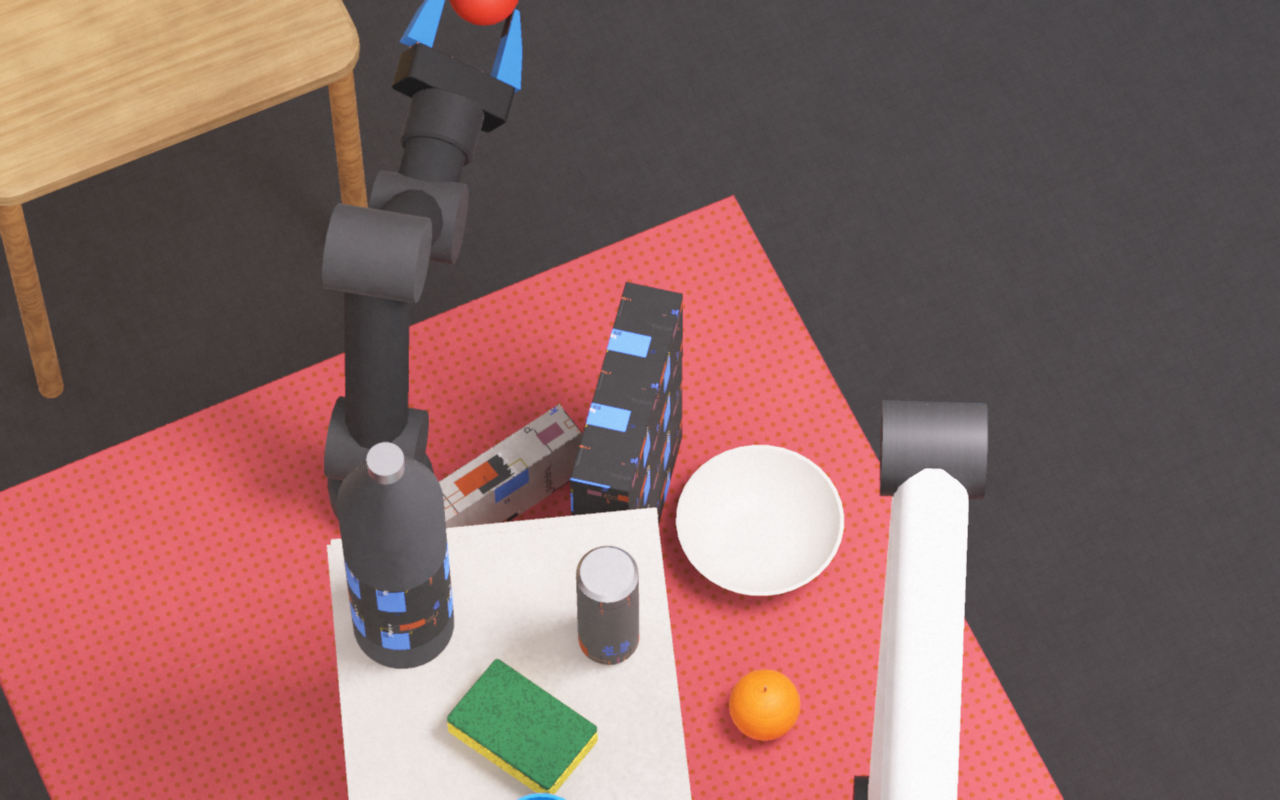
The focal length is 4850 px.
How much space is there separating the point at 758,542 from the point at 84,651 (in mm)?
636

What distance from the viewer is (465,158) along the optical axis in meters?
4.60

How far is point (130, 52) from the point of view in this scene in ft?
16.85

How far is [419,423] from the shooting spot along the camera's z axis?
445.5 cm

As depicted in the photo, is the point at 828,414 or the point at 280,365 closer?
the point at 828,414

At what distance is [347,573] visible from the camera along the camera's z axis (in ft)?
13.33

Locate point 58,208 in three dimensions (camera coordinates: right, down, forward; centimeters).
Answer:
(-66.8, -22.0, 557.8)

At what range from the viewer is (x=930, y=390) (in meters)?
5.46

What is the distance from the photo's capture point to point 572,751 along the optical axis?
161.52 inches

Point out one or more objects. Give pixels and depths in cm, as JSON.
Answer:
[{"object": "can", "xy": [608, 605], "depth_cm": 406.0}]

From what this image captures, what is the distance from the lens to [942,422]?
3755 mm

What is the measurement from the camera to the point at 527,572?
421.2 centimetres

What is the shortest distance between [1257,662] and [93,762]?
145.3cm

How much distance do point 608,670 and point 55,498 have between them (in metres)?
0.68

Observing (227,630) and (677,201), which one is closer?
(227,630)

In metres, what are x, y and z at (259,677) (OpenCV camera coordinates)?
(-0.352, 0.257, 4.490)

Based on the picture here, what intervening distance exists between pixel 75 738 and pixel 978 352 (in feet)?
4.63

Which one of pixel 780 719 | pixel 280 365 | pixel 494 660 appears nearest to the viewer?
pixel 494 660
